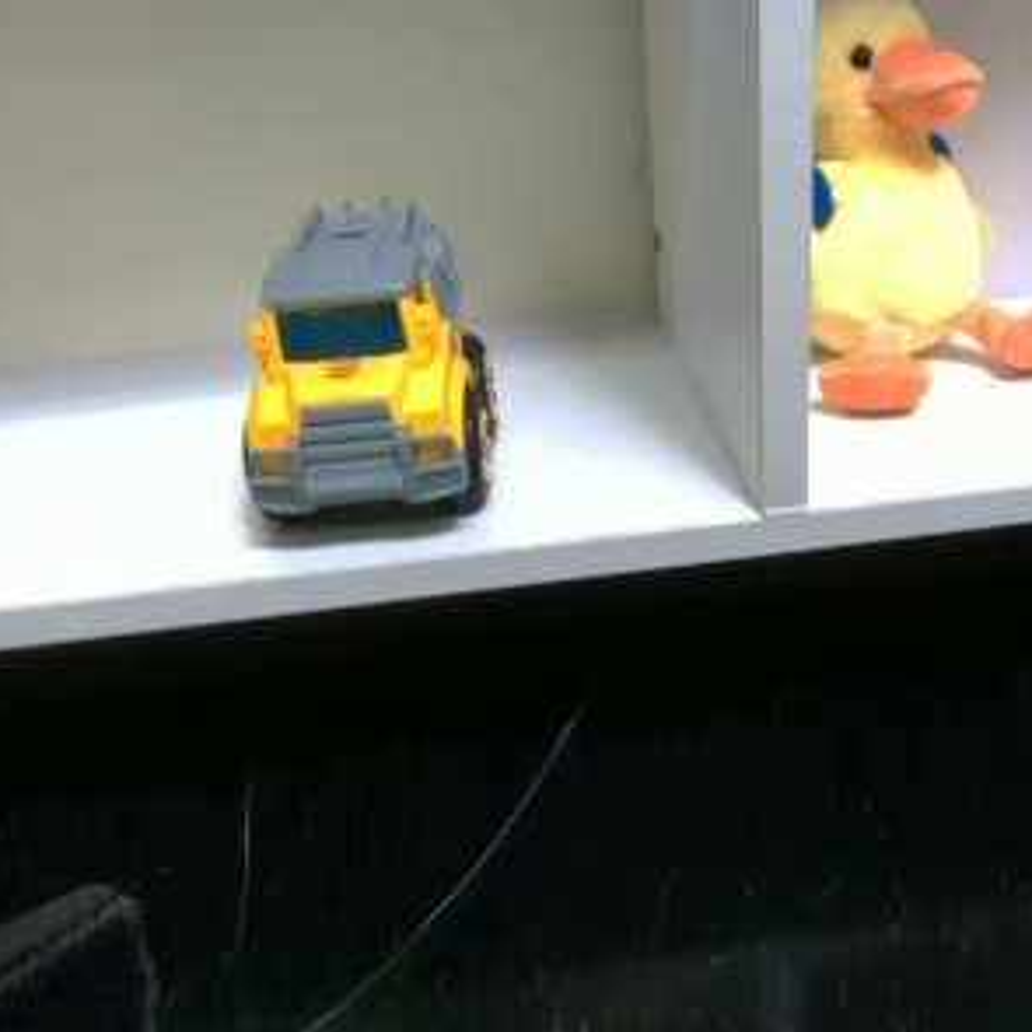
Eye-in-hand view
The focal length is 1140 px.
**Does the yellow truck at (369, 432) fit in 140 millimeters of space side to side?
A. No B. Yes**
B. Yes

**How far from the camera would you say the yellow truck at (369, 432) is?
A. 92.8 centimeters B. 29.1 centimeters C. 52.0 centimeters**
B. 29.1 centimeters

